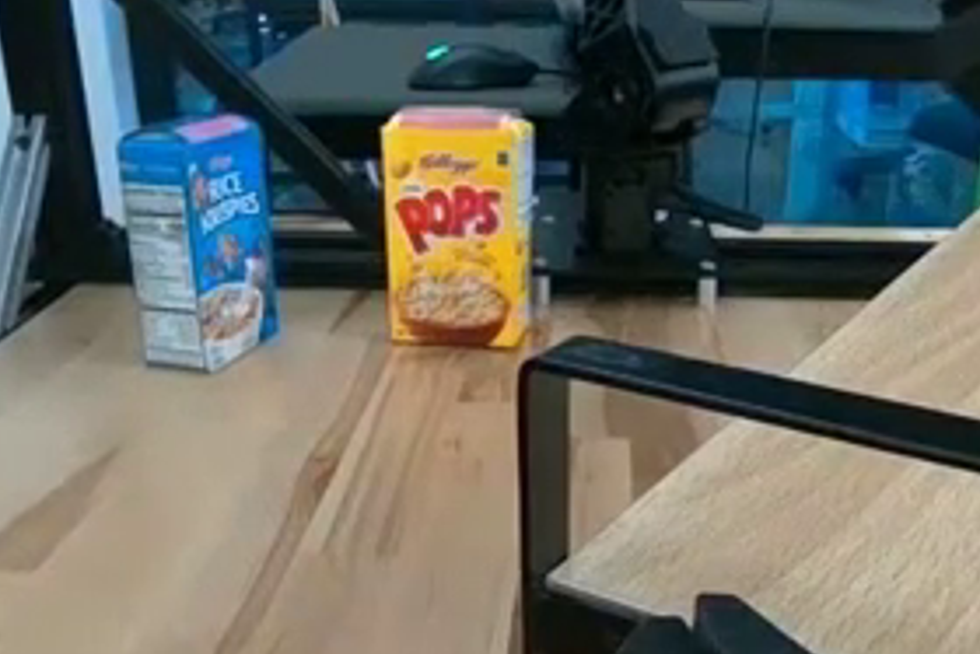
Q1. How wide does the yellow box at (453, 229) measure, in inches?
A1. Just about 3.1 inches.

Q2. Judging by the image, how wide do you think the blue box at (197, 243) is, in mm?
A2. Approximately 78 millimetres.

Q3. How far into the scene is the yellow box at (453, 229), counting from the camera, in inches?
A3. I'd say 24.5 inches.

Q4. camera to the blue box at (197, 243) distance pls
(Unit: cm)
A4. 58.0 centimetres, roughly.

